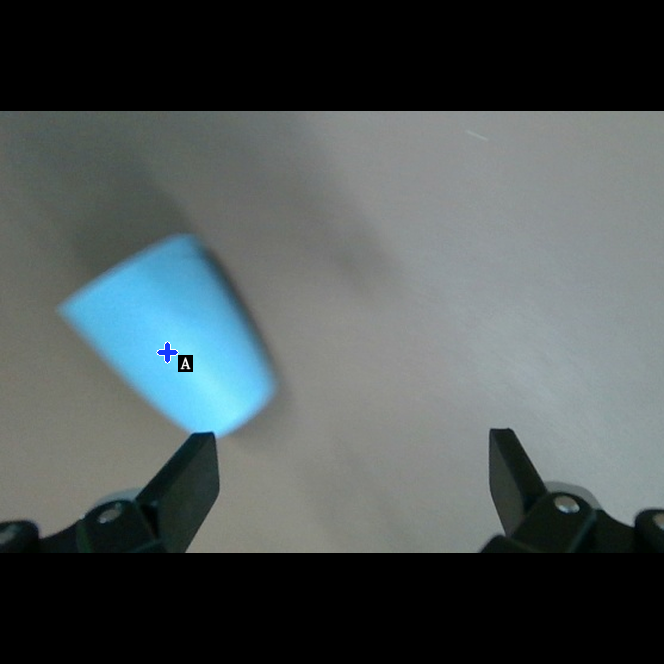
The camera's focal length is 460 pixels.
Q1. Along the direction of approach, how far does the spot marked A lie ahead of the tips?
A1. 8.8 centimetres

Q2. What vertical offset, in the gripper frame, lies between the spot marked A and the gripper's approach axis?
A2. Up 0.5 centimetres

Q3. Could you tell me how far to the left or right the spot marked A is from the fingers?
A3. Left 10.6 centimetres

